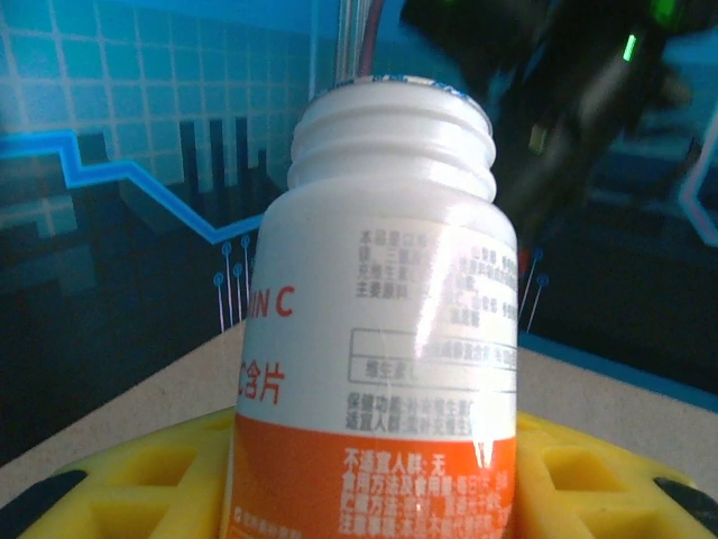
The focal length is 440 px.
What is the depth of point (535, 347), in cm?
67.9
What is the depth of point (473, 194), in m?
0.065
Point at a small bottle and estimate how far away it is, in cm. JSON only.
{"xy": [375, 427], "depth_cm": 4.9}
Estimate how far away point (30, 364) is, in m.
0.406
